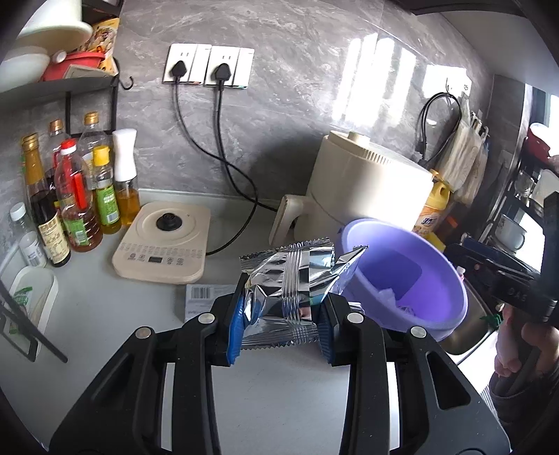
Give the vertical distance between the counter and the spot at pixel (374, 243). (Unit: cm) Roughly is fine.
roughly 13cm

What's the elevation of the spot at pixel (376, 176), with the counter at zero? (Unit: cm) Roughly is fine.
roughly 22cm

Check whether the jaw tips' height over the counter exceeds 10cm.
yes

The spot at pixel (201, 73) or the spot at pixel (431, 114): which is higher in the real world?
the spot at pixel (431, 114)

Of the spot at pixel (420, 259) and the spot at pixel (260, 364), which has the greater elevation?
the spot at pixel (420, 259)

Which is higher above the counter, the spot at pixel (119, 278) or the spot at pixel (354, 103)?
the spot at pixel (354, 103)

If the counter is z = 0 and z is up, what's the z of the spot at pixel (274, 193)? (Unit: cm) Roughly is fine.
roughly 6cm

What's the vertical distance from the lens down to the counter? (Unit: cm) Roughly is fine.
roughly 29cm

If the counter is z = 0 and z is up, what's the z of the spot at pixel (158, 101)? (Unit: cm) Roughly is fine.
roughly 26cm

